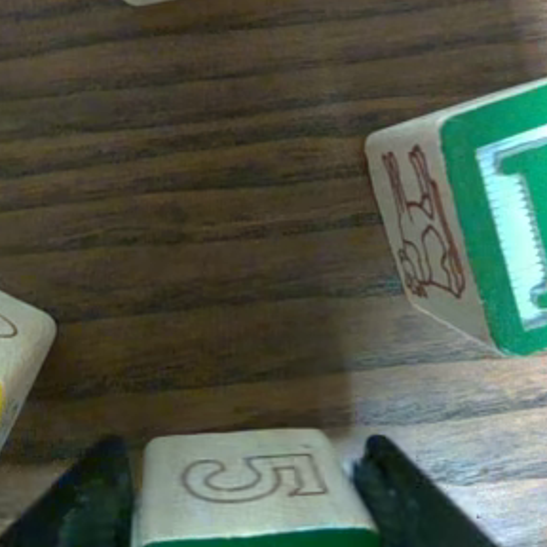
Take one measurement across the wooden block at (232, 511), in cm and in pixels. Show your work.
Real span ~ 2.9 cm
Edges: (133, 511), (367, 511)
Span in pixels = 367 - 133 = 234 px
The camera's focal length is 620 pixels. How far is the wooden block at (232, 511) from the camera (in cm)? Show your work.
Distance = focal length * real span / span in pixels = 620 * 2.9 / 234 = 7.7 cm
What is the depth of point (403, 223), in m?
0.091
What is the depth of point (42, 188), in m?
0.095
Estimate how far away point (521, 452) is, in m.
0.108
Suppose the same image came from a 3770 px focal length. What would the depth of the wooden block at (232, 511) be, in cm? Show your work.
Distance = focal length * real span / span in pixels = 3770 * 2.9 / 234 = 46.7 cm
